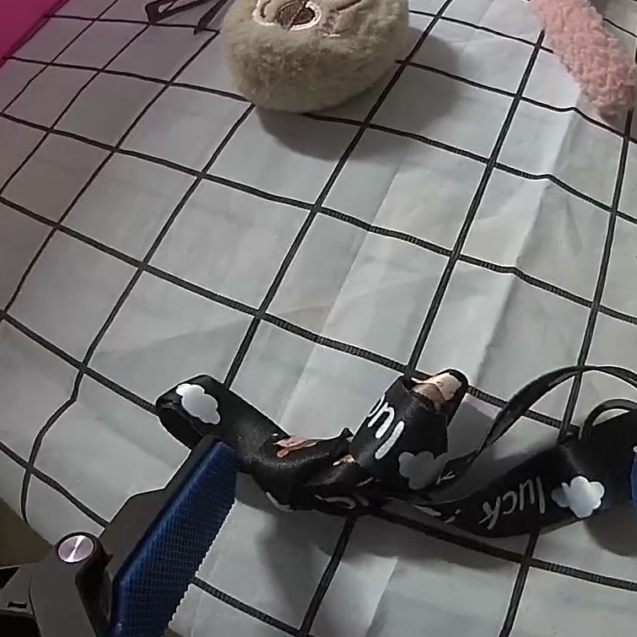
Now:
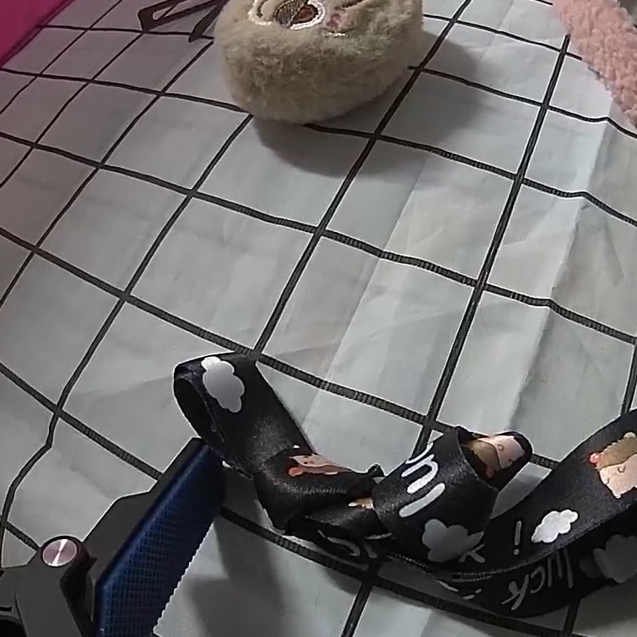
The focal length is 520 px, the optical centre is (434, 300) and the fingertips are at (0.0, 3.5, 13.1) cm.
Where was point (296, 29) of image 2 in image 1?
[296, 30]
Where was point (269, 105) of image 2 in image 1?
[271, 97]
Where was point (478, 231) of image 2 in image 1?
[454, 209]
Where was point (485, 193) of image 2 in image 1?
[461, 175]
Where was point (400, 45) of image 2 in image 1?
[388, 44]
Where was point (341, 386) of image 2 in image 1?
[334, 341]
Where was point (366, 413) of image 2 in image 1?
[355, 364]
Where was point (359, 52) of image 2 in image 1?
[352, 51]
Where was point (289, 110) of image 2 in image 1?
[289, 102]
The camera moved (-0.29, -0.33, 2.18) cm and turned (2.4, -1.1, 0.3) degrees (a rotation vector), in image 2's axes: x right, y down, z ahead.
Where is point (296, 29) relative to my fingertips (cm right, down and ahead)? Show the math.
Same point in image 1: (296, 30)
Lens distortion: too large to triangulate
Depth by eye: about 13.3 cm
Right of the camera: about -4.0 cm
Down from the camera: about -7.9 cm
Offset = (right, down, depth) - fingertips = (-4.0, -7.9, 13.3) - (0.0, 3.5, 13.1) = (-4.0, -11.4, 0.2) cm
If I closed now, would that point be between the fingertips? no
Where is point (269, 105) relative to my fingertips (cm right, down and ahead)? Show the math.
Same point in image 1: (271, 97)
Lens distortion: too large to triangulate
Depth by eye: about 14.3 cm
Right of the camera: about -5.0 cm
Down from the camera: about -5.9 cm
Offset = (right, down, depth) - fingertips = (-5.0, -5.9, 14.3) - (0.0, 3.5, 13.1) = (-5.0, -9.4, 1.2) cm
If I closed now, would that point be between the fingertips? no
